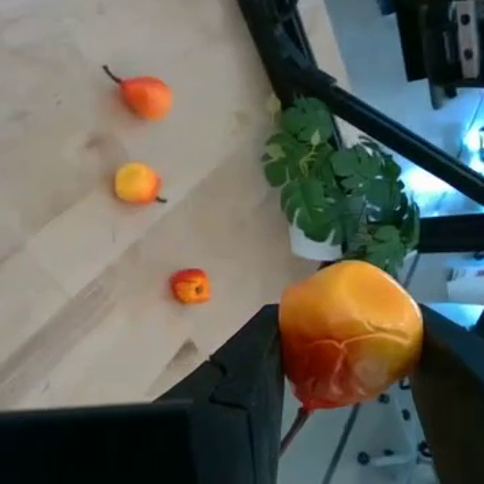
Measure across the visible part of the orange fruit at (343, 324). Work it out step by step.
Real size ≈ 2.8 cm
Opposite edges: (317, 272), (378, 392)
Size in the image = √((378 − 317)² + (392 − 272)²) = 135 px
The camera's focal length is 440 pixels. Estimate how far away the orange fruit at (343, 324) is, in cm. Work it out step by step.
Distance = focal length × real size ÷ size in the image = 440 × 2.8 ÷ 135 = 9.1 cm
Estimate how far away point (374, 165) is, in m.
0.451
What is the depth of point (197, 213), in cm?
37.8
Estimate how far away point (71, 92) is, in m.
0.288
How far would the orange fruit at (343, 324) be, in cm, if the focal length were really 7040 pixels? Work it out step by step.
Distance = focal length × real size ÷ size in the image = 7040 × 2.8 ÷ 135 = 146.0 cm
